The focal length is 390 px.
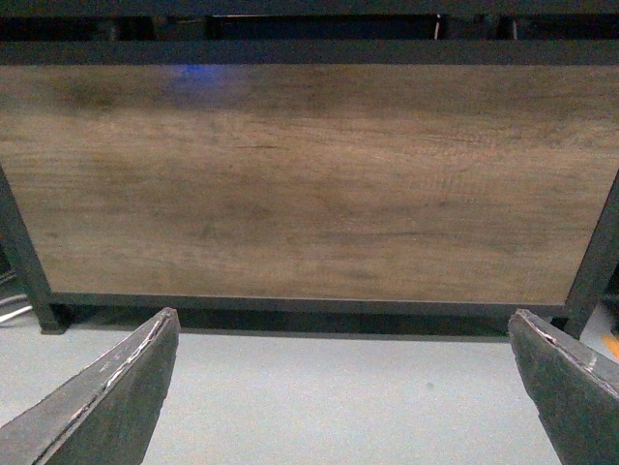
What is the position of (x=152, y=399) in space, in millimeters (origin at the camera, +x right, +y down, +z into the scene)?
(-35, 36, 86)

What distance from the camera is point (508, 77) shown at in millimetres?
506

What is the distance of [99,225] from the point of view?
0.653 m

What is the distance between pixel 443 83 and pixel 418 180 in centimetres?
14.1

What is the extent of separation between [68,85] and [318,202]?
395mm

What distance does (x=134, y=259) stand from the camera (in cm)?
68.7

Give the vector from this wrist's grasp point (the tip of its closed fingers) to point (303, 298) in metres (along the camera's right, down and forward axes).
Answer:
(-0.020, 0.092, 0.619)

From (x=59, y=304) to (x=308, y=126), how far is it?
2.009 feet

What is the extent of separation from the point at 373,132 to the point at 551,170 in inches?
10.80

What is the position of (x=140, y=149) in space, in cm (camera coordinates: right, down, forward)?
(-25.6, -13.3, 58.1)

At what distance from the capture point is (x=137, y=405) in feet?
0.263

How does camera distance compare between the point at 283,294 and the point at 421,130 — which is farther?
the point at 283,294

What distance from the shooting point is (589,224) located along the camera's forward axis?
613 millimetres

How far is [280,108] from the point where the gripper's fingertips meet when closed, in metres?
0.487

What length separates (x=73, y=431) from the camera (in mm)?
63

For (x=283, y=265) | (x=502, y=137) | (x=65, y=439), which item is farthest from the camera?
(x=283, y=265)

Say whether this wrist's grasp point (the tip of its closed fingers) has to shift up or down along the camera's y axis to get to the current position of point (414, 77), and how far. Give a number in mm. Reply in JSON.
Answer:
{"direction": "up", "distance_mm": 235}

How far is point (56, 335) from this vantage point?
785 millimetres

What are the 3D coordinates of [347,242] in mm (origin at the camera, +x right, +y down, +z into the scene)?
(64, 9, 650)

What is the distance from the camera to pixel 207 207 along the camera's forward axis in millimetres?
628

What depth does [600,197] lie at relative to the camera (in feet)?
1.927

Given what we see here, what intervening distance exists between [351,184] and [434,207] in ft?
0.455

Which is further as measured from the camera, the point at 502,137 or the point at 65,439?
the point at 502,137

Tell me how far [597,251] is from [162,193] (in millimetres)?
720

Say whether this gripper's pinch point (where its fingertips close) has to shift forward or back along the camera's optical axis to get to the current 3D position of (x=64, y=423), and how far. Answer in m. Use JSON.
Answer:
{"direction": "back", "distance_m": 0.038}

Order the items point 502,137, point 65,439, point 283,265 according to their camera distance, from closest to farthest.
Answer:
point 65,439
point 502,137
point 283,265
